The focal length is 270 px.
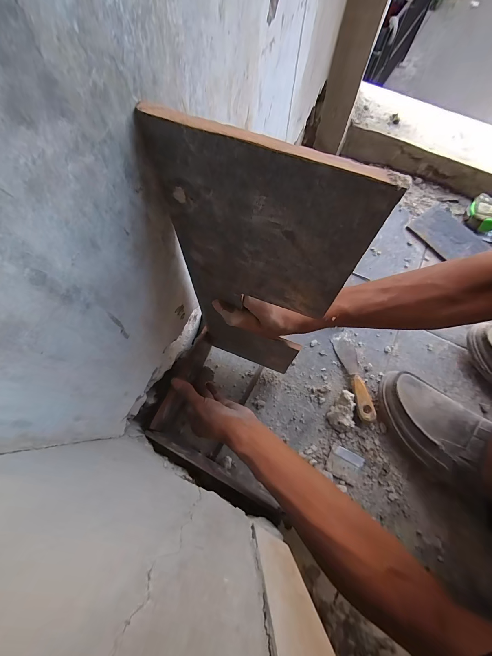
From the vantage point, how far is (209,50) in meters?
0.176

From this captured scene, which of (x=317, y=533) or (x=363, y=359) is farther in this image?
(x=363, y=359)

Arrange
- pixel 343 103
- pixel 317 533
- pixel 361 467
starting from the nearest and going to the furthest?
pixel 317 533 → pixel 361 467 → pixel 343 103

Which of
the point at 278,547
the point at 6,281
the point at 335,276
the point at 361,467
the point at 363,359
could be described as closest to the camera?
the point at 6,281

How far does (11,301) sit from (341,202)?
16.7 centimetres

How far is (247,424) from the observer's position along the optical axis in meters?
0.347

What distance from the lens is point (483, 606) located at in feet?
1.181

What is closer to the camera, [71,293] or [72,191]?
[72,191]

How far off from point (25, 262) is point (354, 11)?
0.605m

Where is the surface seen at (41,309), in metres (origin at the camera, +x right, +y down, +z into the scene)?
(-0.105, -0.010, 0.137)

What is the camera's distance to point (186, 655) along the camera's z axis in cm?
8.8

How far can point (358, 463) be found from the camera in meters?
0.429

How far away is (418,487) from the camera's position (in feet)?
1.381

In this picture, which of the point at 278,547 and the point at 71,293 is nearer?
the point at 71,293

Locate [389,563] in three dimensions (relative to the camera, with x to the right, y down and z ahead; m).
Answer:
(0.135, 0.221, 0.251)

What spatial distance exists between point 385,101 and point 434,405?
702 millimetres

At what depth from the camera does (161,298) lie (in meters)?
0.261

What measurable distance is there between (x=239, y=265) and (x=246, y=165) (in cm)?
9.1

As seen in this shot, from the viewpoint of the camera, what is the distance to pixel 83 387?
198 millimetres

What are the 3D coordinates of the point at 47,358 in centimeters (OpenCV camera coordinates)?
(-11.4, 1.8, 15.3)

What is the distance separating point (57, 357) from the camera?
160 millimetres

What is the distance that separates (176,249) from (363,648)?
0.472m

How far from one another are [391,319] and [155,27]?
1.049 ft
